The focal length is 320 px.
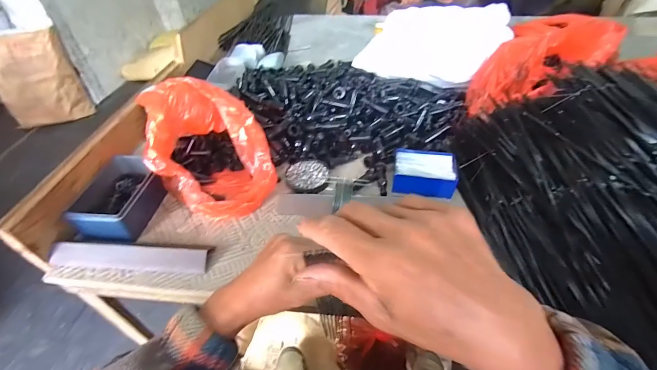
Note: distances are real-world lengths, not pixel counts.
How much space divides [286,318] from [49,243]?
0.754m

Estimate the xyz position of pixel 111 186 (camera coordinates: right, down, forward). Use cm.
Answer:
(-39.5, 0.2, 57.9)

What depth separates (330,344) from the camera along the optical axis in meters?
1.030

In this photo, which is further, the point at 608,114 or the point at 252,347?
the point at 252,347

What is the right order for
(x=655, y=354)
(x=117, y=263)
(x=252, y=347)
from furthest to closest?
1. (x=252, y=347)
2. (x=117, y=263)
3. (x=655, y=354)

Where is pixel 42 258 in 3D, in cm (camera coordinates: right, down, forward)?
(-42.3, 10.8, 47.1)

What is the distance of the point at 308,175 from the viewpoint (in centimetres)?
62.0

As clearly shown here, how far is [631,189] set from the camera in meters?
0.445

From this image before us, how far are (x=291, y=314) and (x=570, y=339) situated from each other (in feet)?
3.265

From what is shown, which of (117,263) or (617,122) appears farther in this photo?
(617,122)

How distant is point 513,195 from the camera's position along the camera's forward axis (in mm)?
522

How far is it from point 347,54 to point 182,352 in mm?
1003

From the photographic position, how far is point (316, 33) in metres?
1.245

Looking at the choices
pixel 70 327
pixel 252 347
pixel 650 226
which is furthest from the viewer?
pixel 70 327

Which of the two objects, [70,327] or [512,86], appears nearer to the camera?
[512,86]

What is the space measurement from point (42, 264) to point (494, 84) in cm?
91.4

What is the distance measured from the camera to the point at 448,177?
55.7cm

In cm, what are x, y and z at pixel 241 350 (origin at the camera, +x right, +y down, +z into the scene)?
(-30.8, 58.3, 112.4)

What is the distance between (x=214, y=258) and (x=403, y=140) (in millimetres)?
444

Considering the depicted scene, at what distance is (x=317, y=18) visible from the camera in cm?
135.1

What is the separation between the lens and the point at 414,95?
30.81 inches

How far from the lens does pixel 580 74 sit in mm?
611
